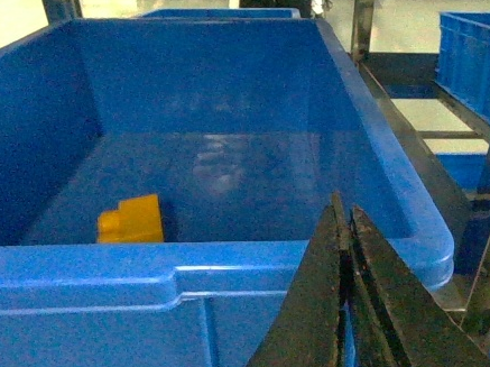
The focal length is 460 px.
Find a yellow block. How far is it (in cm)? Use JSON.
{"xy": [136, 221], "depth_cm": 42.4}
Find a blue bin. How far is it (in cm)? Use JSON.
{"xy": [88, 120], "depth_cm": 61.9}
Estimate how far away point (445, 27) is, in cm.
99.6
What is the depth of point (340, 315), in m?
0.069
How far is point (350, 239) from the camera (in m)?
0.088
